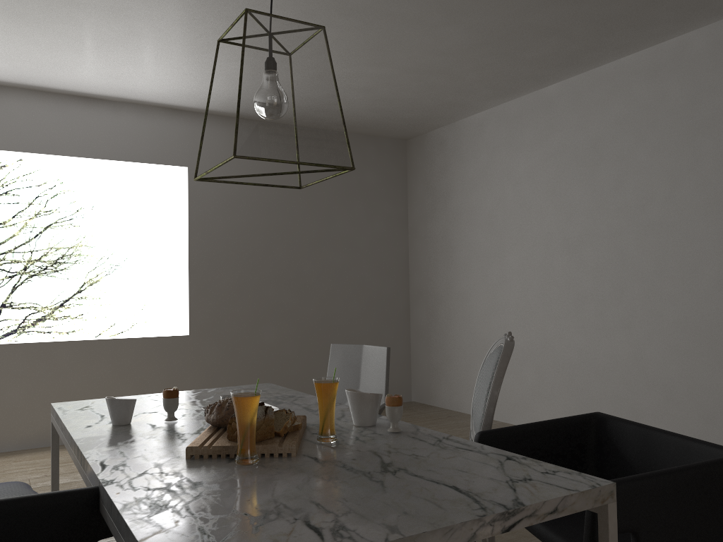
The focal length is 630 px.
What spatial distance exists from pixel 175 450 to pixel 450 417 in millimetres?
3563

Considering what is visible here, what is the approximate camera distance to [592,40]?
353 centimetres

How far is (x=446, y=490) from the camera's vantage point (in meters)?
1.21

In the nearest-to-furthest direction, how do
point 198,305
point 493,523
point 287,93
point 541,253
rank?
point 493,523, point 287,93, point 541,253, point 198,305

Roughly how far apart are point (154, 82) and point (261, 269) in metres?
1.60

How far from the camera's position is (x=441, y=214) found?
530 cm

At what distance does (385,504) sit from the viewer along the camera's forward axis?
114 cm

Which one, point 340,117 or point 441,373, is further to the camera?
point 441,373

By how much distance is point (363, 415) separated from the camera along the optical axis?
1804mm

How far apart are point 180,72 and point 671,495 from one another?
11.7ft

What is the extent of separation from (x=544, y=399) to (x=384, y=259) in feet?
6.29

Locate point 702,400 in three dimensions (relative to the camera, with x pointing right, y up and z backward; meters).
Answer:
(1.83, -0.70, -3.36)

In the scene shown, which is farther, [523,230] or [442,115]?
[442,115]

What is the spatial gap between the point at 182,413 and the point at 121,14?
2.11m

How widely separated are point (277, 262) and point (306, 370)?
913 millimetres

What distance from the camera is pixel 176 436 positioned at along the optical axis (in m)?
1.73

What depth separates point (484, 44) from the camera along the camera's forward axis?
140 inches

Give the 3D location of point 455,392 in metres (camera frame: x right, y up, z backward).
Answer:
(0.77, -0.99, -5.13)

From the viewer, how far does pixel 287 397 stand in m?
2.36

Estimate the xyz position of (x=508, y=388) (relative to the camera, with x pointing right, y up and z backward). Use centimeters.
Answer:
(108, -87, -461)

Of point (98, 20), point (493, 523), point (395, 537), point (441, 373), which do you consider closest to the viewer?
point (395, 537)

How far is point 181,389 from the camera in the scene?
4604 mm

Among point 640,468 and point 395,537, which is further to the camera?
point 640,468
